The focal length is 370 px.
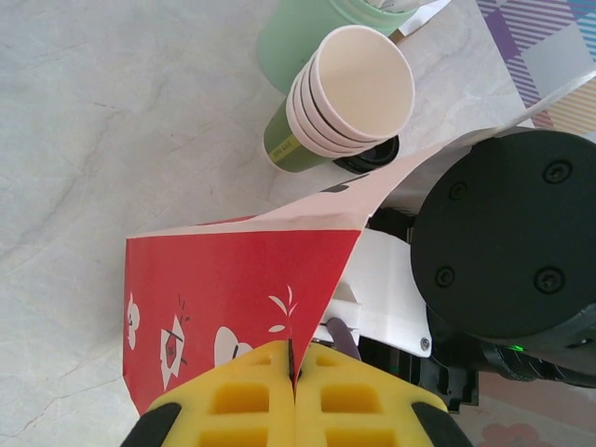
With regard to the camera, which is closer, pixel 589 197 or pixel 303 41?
pixel 589 197

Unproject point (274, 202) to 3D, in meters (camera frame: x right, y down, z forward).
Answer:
(-0.020, -0.024, 0.397)

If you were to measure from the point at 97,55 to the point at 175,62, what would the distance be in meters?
0.072

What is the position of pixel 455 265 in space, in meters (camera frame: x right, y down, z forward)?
(0.046, 0.012, 0.103)

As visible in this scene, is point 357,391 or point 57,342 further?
point 57,342

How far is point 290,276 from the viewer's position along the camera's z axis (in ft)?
0.308

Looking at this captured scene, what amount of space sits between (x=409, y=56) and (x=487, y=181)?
1.564ft

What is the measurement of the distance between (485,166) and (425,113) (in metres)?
0.444

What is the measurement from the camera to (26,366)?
0.957ft

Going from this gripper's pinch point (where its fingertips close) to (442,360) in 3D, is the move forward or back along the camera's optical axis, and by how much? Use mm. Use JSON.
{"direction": "forward", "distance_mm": 98}

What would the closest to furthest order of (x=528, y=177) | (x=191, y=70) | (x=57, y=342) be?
(x=528, y=177) < (x=57, y=342) < (x=191, y=70)

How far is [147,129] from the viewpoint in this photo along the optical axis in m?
0.354

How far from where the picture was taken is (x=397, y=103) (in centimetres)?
28.5

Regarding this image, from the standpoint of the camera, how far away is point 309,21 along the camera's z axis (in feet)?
1.051

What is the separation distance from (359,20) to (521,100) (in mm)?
450

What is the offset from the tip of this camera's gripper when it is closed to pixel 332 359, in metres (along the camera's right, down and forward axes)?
(0.008, -0.005, -0.013)

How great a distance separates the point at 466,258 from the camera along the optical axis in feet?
0.330

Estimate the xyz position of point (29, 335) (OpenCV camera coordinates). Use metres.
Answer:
(-0.215, 0.091, 0.295)

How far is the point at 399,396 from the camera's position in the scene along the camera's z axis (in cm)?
6.5

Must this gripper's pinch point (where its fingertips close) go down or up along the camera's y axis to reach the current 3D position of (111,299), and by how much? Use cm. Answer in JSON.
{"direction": "down", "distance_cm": 3.1}

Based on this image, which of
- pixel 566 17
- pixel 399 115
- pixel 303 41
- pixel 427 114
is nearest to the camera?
pixel 399 115

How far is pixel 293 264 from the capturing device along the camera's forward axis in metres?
0.093

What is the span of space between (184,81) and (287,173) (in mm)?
143

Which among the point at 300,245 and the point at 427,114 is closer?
the point at 300,245

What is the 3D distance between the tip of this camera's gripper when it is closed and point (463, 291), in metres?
0.049

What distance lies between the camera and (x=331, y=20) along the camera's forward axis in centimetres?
30.4

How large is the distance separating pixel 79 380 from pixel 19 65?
10.93 inches
